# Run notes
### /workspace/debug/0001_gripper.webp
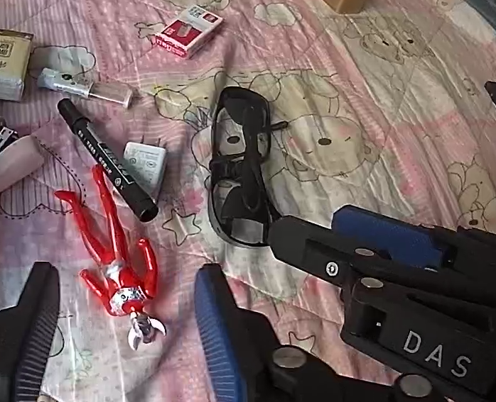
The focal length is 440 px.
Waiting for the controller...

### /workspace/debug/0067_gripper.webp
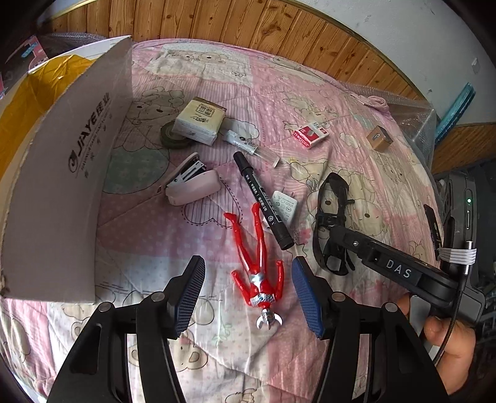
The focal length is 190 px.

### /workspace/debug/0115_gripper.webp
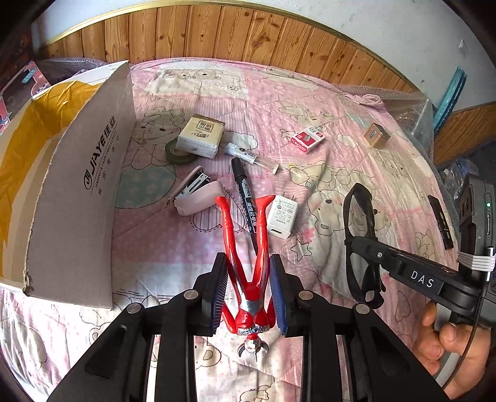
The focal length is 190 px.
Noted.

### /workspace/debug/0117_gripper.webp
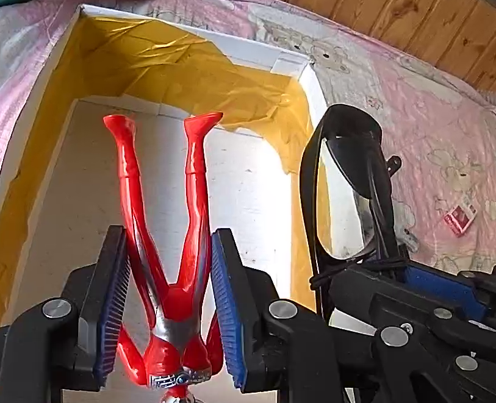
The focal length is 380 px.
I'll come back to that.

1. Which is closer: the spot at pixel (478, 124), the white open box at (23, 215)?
white open box at (23, 215)
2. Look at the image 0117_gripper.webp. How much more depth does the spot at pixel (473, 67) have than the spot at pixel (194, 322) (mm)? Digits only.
588
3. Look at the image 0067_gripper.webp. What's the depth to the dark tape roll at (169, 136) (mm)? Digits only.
216
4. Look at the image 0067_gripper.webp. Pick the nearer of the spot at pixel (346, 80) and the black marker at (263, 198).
black marker at (263, 198)
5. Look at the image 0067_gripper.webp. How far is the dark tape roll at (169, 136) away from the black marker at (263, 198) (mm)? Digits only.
143
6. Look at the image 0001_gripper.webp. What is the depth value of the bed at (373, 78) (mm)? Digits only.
467
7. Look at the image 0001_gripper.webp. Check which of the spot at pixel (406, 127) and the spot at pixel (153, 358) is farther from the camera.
spot at pixel (406, 127)
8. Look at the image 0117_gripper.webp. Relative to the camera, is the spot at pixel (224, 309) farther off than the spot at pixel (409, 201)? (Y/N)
N
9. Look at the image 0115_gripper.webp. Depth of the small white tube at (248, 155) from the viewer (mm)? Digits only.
264
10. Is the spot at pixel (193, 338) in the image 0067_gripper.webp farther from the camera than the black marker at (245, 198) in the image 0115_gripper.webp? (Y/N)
N
